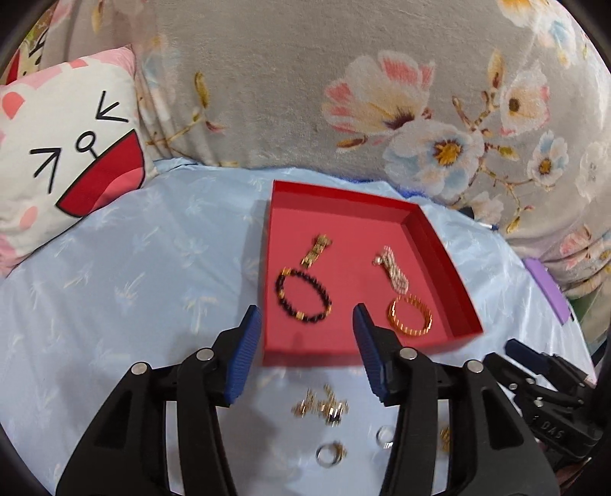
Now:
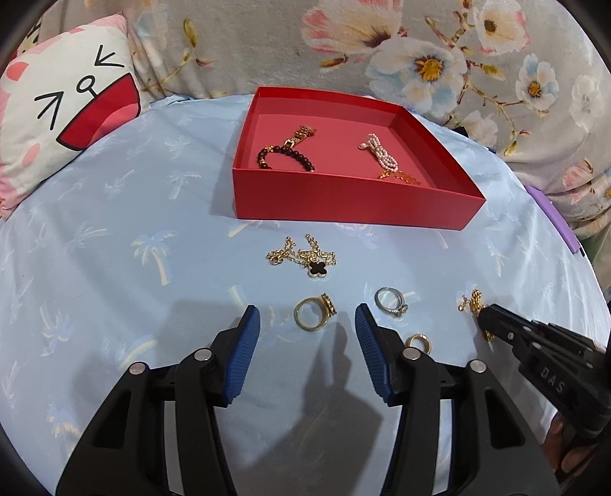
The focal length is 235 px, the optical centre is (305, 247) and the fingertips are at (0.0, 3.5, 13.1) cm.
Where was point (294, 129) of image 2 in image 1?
[310, 237]
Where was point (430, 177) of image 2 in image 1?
[436, 293]
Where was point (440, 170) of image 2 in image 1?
[447, 291]
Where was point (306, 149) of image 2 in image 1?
[322, 266]
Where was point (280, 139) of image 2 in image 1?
[297, 255]
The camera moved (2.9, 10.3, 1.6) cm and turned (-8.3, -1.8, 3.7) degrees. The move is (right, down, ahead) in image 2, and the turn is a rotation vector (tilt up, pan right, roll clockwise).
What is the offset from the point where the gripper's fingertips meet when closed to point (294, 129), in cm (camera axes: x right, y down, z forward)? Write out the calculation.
Same point in image 1: (310, 237)
Lens distortion: too large to triangulate
Estimated depth ~ 29.6 cm
Right of the camera ~ -1.6 cm
Down from the camera ~ -16.3 cm
Offset = (right, down, depth) - fingertips = (-1.6, -16.3, 29.6) - (0.0, 3.5, 13.1) = (-1.6, -19.8, 16.5) cm
Would closing now pinch that exact spot? no
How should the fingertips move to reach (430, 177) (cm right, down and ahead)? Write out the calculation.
Same point in image 1: (436, 293)
Lens distortion: too large to triangulate
Estimated depth ~ 27.5 cm
Right of the camera ~ 16.8 cm
Down from the camera ~ -9.4 cm
Offset = (right, down, depth) - fingertips = (16.8, -9.4, 27.5) - (0.0, 3.5, 13.1) = (16.8, -12.9, 14.4) cm
Would closing now pinch that exact spot? no
